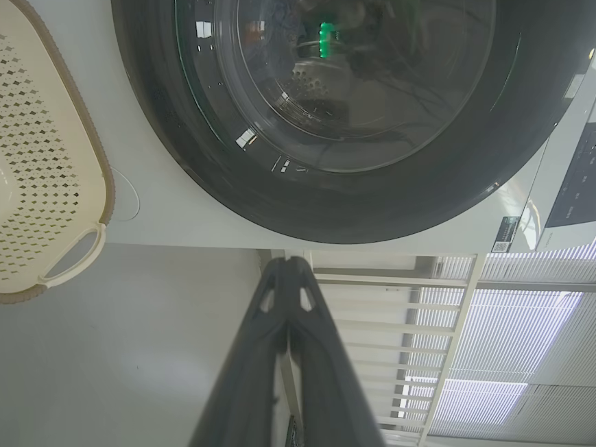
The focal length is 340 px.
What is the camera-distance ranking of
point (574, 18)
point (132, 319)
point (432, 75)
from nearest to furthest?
point (574, 18) < point (432, 75) < point (132, 319)

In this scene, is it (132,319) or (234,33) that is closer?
(234,33)

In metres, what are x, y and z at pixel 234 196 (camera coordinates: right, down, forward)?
(-0.080, -0.033, 0.421)

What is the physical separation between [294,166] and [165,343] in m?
0.638

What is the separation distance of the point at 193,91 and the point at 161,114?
0.046 meters

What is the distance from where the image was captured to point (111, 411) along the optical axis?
637 millimetres

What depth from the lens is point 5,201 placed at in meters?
0.435

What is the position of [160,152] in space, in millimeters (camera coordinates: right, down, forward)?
(-193, -99, 459)

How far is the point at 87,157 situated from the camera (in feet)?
1.411

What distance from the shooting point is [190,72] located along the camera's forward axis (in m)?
0.355

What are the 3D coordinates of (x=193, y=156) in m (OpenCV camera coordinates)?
(-0.127, -0.080, 0.396)

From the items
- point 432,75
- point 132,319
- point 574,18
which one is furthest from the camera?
point 132,319

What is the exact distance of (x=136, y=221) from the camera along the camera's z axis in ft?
1.785

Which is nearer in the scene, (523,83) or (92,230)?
(523,83)

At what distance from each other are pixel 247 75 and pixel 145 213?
0.282m

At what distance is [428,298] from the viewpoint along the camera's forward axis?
1775mm

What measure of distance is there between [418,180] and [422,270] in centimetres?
144.6

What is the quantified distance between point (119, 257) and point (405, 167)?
0.576m

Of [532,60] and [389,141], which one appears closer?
[532,60]

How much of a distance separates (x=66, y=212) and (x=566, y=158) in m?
0.630

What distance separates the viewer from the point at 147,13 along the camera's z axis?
0.319m

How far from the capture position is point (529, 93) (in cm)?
31.1

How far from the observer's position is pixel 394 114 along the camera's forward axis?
1.306 feet
